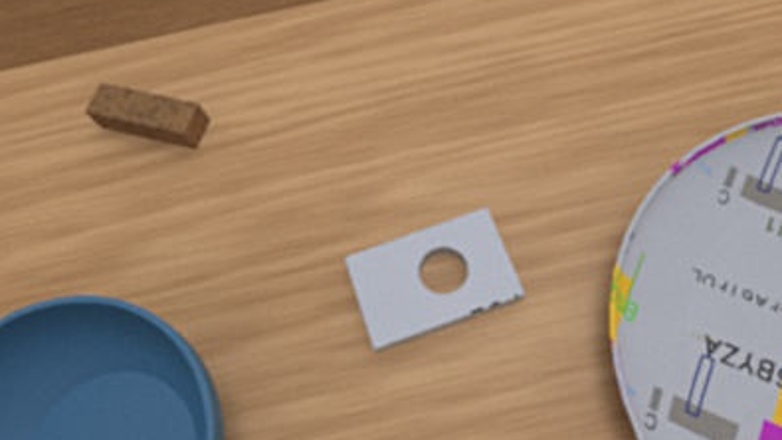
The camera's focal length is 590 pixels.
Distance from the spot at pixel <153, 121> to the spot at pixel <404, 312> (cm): 18.1 cm
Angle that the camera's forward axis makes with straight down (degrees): 24 deg
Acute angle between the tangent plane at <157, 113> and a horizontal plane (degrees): 0 deg
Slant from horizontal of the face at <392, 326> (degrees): 0 deg
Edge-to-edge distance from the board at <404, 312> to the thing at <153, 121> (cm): 11.8 cm
